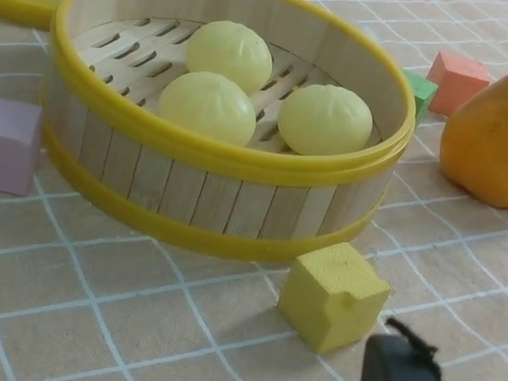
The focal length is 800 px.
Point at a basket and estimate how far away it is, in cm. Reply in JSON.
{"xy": [250, 203], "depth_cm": 40.9}
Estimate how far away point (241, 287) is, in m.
0.414
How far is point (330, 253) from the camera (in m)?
0.397
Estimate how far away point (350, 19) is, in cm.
72.8
